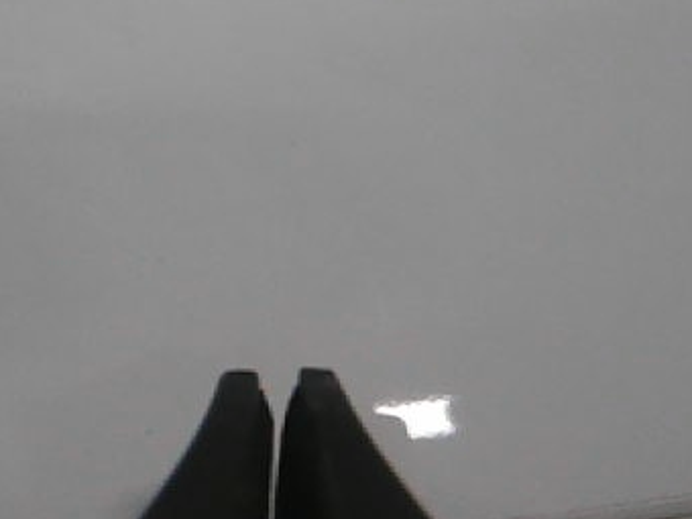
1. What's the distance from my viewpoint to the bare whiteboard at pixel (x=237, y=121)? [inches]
That's 6.6in.
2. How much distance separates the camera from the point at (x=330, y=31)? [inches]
Approximately 6.6in.
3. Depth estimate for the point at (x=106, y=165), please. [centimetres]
About 16.6cm from the camera.
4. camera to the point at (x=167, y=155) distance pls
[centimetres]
Its depth is about 16.6cm.
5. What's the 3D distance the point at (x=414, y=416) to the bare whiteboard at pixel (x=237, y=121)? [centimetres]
Roughly 5.6cm.
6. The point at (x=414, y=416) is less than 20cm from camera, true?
Yes
